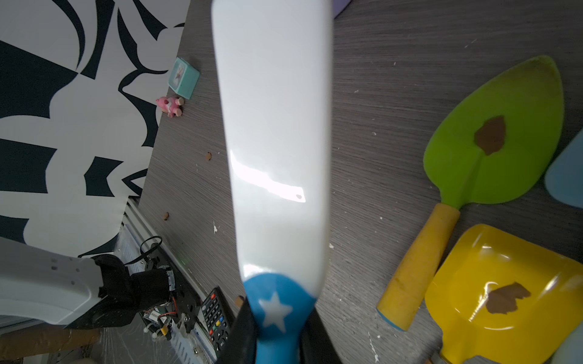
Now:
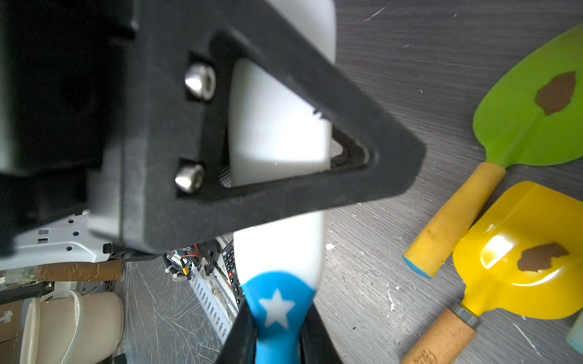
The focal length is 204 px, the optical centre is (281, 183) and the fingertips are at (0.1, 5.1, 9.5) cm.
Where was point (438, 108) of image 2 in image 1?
[392, 149]
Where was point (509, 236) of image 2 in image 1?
[473, 278]
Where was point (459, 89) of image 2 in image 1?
[408, 131]
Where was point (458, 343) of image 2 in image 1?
out of view
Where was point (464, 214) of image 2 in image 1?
[427, 259]
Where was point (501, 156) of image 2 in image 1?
[453, 196]
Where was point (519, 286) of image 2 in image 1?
[492, 330]
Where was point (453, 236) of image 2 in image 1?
[420, 284]
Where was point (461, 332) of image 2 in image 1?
out of view
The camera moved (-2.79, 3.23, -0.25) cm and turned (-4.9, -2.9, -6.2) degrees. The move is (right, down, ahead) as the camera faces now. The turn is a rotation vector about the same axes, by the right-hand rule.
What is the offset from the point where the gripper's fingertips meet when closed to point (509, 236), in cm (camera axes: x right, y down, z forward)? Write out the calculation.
Same point in image 1: (473, 278)
Lens distortion: small
With the camera's turn undone = (473, 278) rotated by (4.9, 2.9, 6.2) degrees = (474, 282)
Disparity in y = 282 - 236 = 46 px
Pixels from centre = 282 - 183 = 99 px
Depth = (focal length * move down - pixels from centre * move ahead) / disparity = (204 * 3.23 - 99 * (-0.25)) / 46 = (658.92 - (-24.75)) / 46 = 683.67 / 46 = 14.9 cm
Right of the camera ≈ 16.7 cm
Down from the camera ≈ 3.6 cm
Offset = (right, down, depth) - fingertips = (16.7, 3.6, 14.9) - (0.1, 5.1, 9.5) = (16.6, -1.5, 5.4) cm
Between the fingers? no
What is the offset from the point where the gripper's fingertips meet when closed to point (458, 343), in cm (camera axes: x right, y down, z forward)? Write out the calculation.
Same point in image 1: out of view, so can't triangulate
Estimated depth ≈ 16.0 cm
Right of the camera ≈ 14.0 cm
Down from the camera ≈ 11.7 cm
Offset = (right, down, depth) - fingertips = (14.0, 11.7, 16.0) - (0.1, 5.1, 9.5) = (13.9, 6.6, 6.5) cm
Between the fingers? no
